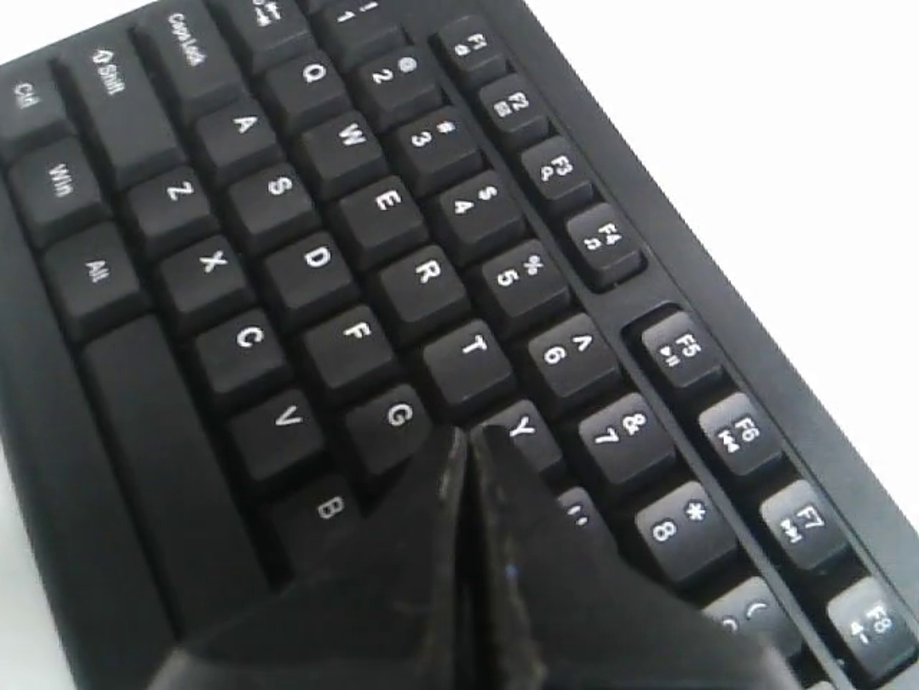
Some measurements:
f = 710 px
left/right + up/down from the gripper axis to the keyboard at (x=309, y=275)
3.1 cm to the left, then 3.1 cm up

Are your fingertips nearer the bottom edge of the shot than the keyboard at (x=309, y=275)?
Yes

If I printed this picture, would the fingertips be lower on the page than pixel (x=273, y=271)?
Yes

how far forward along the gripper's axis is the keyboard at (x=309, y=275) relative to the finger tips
Roughly 3.7 cm

